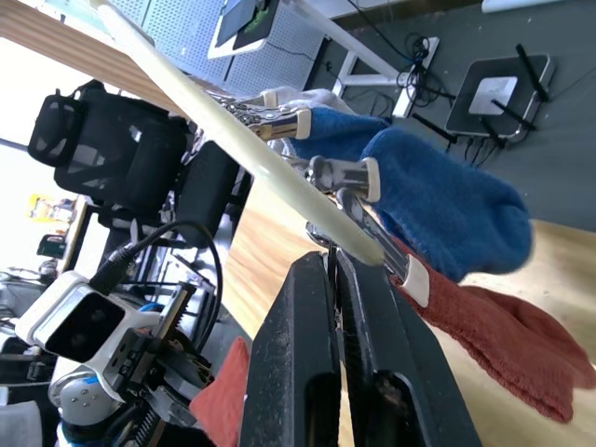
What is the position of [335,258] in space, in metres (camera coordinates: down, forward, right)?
(0.009, 0.089, 0.009)

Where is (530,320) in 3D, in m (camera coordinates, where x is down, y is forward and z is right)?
(0.058, 0.210, 0.136)

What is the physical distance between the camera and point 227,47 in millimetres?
1174

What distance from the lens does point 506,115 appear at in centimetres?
96.2

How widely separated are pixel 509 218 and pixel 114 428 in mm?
374

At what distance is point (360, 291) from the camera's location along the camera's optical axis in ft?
0.24

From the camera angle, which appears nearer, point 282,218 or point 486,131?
point 282,218

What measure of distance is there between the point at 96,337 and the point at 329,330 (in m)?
0.22

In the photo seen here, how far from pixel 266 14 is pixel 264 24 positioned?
0.101 feet

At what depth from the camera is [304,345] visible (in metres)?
0.06

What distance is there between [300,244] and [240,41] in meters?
0.81

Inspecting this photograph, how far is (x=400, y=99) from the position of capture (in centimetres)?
125.6

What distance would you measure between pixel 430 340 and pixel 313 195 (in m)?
0.04

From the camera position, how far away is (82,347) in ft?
0.75

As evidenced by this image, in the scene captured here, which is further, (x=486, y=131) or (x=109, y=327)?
(x=486, y=131)

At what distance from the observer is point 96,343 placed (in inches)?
9.17

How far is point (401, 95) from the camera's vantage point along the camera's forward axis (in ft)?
4.12

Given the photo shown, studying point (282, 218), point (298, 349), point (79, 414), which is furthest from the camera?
point (282, 218)

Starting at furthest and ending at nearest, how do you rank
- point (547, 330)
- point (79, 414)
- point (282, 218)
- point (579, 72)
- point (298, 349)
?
point (579, 72)
point (282, 218)
point (79, 414)
point (547, 330)
point (298, 349)

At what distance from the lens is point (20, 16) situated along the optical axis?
0.42m

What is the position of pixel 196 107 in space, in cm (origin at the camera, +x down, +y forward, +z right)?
(-2.3, 7.3, -2.1)

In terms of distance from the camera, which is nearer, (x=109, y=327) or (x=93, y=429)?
(x=109, y=327)

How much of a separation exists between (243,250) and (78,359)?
48.5cm
